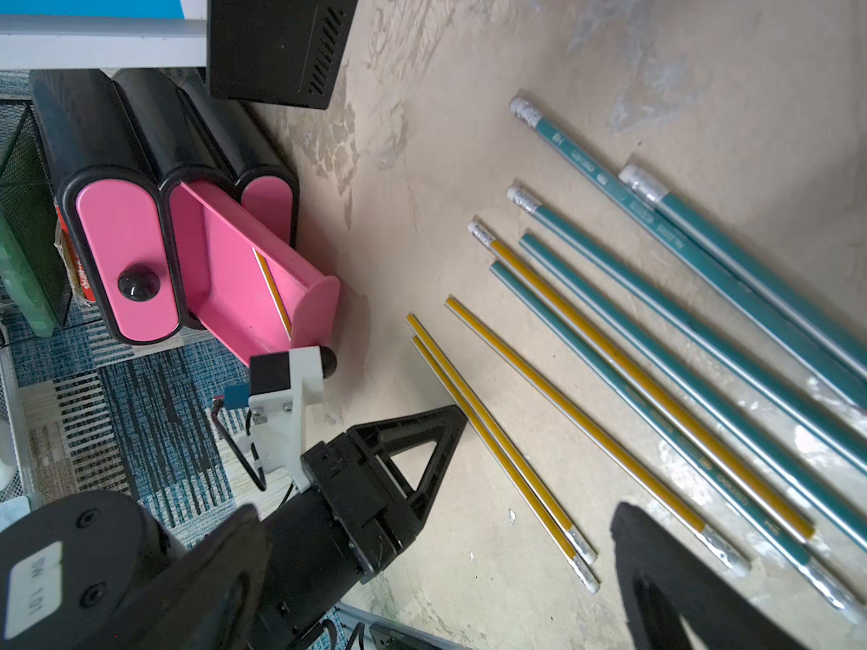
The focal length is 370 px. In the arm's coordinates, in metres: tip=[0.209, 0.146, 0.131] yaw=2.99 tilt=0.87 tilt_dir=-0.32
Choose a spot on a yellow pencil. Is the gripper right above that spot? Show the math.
Yellow pencil: at (770, 499)
Where the gripper would land: (631, 386)
Gap right in the picture ≈ 0.053 m
Gap up in the picture ≈ -0.023 m
Picture right, in the arm's axes = (cos(yaw), sin(yaw)) = (cos(2.99), sin(2.99)) = (-0.989, 0.151)
Picture up, in the arm's axes = (-sin(yaw), cos(yaw)) = (-0.151, -0.989)
Move = gap right × picture right + gap up × picture up = 0.053 × (-0.989, 0.151) + (-0.023) × (-0.151, -0.989) = (-0.049, 0.031) m
New position = tip + move = (0.209, 0.146) + (-0.049, 0.031) = (0.160, 0.177) m
Distance to move = √((-0.049)² + 0.031²) = 0.058 m
Lined up (within 0.02 m)? 0.058 ≥ 0.02, so no
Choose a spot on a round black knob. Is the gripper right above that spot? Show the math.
Round black knob: at (138, 283)
Where the gripper would land: (631, 386)
Gap right in the picture ≈ -0.370 m
Gap up in the picture ≈ -0.001 m
Picture right, in the arm's axes = (cos(yaw), sin(yaw)) = (cos(2.99), sin(2.99)) = (-0.989, 0.151)
Picture up, in the arm's axes = (-sin(yaw), cos(yaw)) = (-0.151, -0.989)
Move = gap right × picture right + gap up × picture up = -0.370 × (-0.989, 0.151) + (-0.001) × (-0.151, -0.989) = (0.366, -0.055) m
New position = tip + move = (0.209, 0.146) + (0.366, -0.055) = (0.575, 0.091) m
Distance to move = √(0.366² + (-0.055)²) = 0.370 m
Lined up (within 0.02 m)? 0.370 ≥ 0.02, so no
